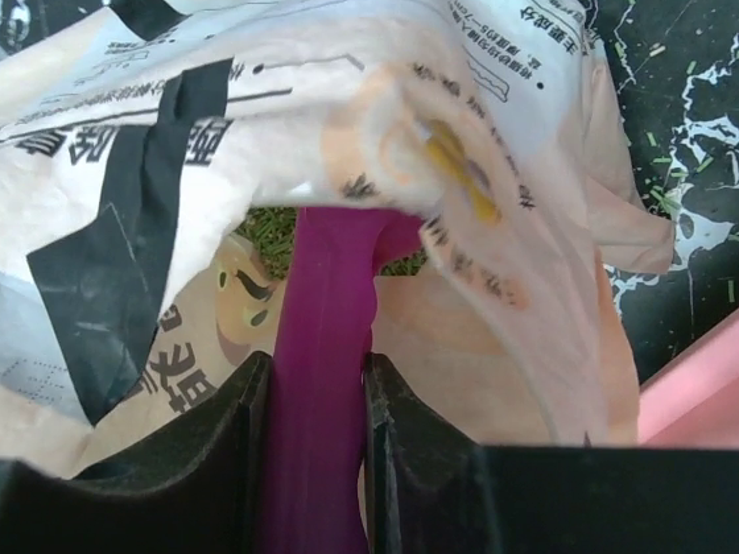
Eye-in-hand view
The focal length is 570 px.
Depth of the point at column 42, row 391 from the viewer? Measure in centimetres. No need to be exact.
approximately 9 centimetres
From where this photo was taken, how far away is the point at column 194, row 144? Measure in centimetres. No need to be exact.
approximately 11 centimetres
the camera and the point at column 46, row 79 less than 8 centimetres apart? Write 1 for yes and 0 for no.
0
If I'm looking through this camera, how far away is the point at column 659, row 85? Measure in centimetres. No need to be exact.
approximately 22 centimetres
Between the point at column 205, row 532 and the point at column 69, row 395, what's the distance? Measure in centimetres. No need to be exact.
approximately 4 centimetres
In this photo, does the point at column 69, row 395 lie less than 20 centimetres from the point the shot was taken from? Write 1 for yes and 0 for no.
1
